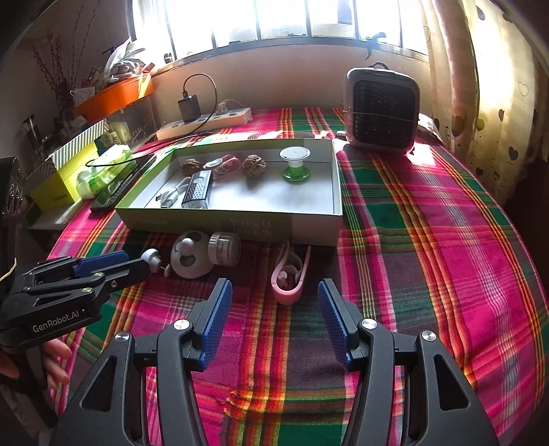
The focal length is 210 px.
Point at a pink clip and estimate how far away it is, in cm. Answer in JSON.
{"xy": [288, 274], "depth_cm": 14.6}
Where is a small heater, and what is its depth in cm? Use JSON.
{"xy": [382, 100], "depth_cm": 22.2}
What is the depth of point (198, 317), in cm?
8.0
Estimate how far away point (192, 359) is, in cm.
6.1
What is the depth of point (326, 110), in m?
0.480
